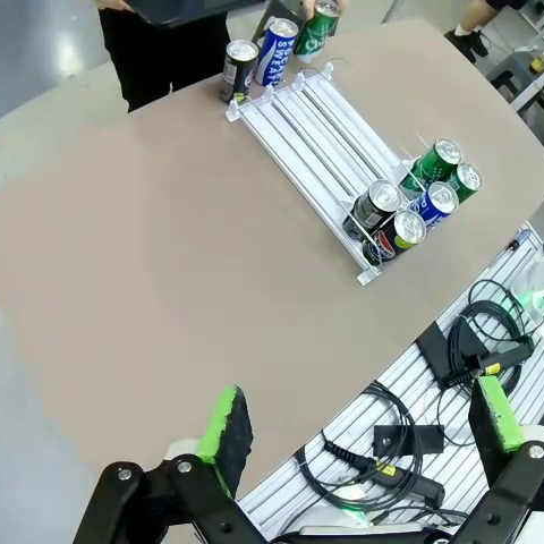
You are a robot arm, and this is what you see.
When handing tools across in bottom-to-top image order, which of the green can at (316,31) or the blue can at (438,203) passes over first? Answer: The blue can.
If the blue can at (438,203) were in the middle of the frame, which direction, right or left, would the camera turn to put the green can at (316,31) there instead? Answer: Left.
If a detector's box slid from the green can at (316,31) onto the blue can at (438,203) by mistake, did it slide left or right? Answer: Right.
